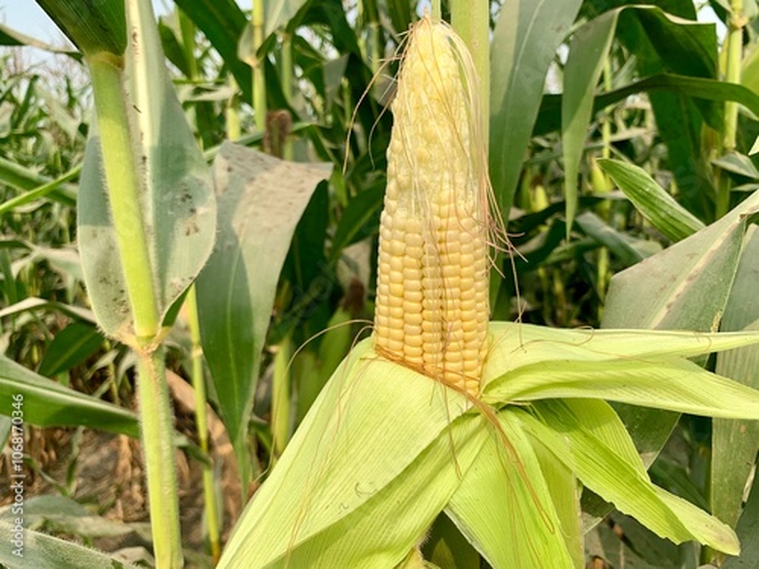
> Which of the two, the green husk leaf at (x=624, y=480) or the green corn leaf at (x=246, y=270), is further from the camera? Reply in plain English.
The green corn leaf lies farther out.
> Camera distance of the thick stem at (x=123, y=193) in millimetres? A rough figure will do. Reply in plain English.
Close to 467 mm.
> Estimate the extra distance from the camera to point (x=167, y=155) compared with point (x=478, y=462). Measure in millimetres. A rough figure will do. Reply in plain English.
Estimated 85 mm.
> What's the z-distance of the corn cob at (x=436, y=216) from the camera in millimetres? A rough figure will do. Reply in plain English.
462 mm or so.
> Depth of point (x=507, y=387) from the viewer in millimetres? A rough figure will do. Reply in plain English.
It's roughly 482 mm from the lens.
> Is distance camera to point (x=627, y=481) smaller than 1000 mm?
yes
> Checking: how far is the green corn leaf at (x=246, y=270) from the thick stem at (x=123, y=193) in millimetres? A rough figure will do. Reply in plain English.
187 mm
